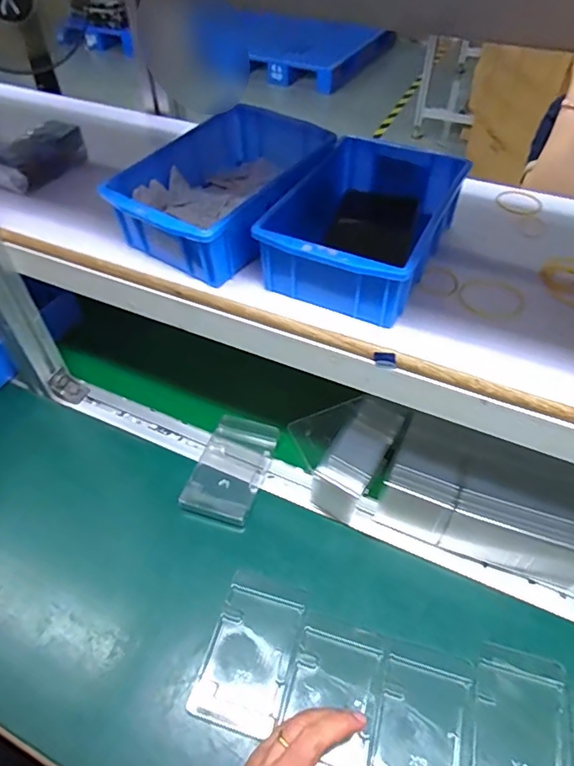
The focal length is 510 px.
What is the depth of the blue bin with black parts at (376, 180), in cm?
46.7
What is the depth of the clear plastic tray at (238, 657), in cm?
47.0
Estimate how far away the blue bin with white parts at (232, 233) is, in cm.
49.8
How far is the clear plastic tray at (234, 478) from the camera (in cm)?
59.7
